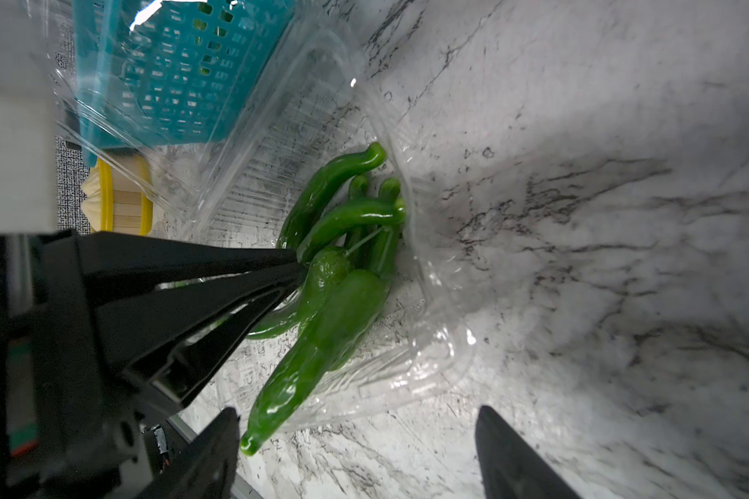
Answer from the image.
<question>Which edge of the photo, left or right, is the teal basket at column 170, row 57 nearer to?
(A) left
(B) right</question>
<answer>(A) left</answer>
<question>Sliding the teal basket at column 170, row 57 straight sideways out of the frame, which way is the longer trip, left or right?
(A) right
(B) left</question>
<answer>(A) right</answer>
